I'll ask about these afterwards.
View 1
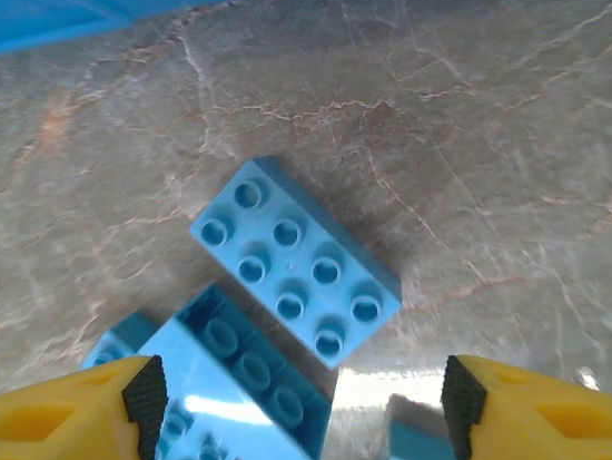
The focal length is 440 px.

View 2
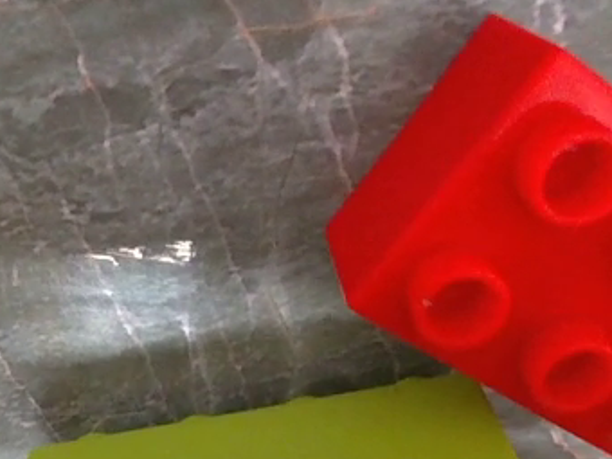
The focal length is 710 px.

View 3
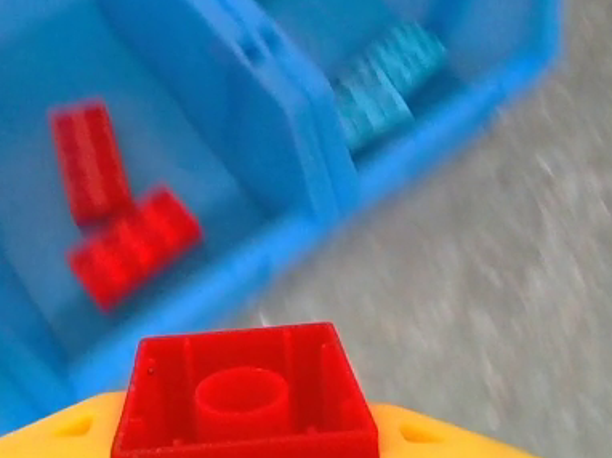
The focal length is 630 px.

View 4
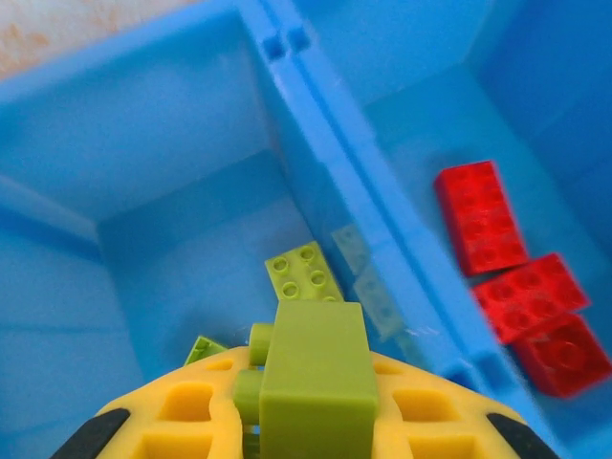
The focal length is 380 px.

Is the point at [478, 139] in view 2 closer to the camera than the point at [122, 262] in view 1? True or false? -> True
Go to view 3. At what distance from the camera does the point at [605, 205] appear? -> About 378 mm
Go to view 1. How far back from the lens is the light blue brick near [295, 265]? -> About 134 mm
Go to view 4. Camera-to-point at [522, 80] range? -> About 227 mm
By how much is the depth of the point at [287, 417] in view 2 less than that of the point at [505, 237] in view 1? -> 45 mm
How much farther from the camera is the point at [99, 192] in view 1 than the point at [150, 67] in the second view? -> 84 mm
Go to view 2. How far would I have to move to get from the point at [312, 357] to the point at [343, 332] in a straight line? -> About 6 mm
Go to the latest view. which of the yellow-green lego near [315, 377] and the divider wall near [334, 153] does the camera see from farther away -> The divider wall
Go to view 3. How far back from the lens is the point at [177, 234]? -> About 316 mm
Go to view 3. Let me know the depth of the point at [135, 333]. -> About 263 mm
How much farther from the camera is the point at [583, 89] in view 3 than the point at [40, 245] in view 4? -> 225 mm
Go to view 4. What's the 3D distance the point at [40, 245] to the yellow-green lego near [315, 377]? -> About 175 mm
